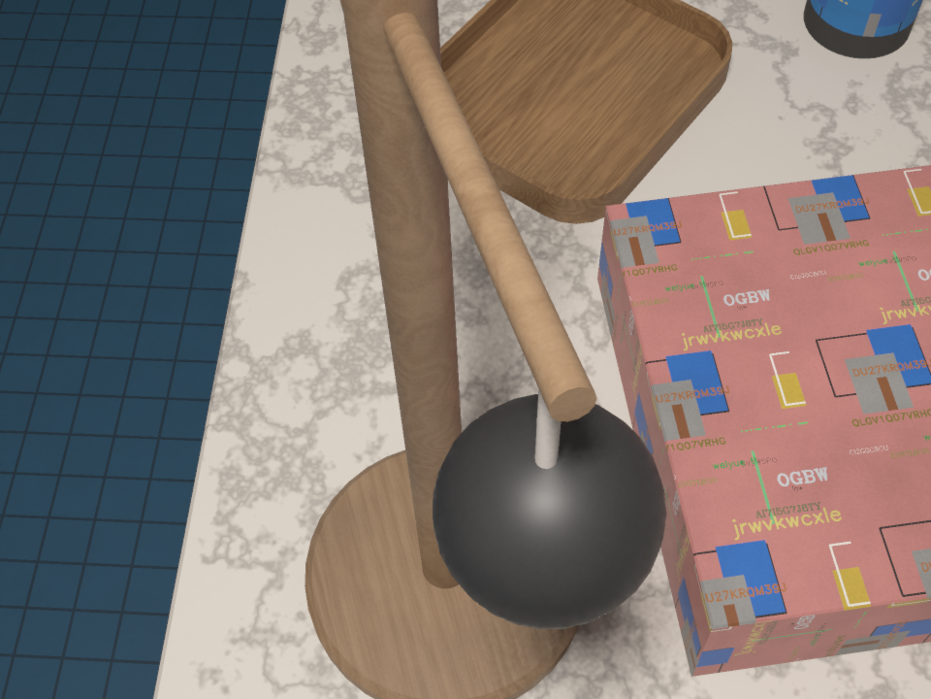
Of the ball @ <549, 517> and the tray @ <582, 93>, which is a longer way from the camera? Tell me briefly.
The tray sits farther back.
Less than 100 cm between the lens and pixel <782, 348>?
Yes.
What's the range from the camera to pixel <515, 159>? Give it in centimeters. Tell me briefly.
Maybe 58.8 cm.
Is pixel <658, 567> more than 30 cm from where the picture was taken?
Yes.
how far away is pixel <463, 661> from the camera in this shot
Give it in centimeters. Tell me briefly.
The camera is 45.1 cm from pixel <463, 661>.
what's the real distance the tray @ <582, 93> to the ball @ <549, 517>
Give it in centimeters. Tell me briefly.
Estimated: 44.5 cm.
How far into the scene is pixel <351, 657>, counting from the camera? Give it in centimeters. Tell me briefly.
It's 45.2 cm away.
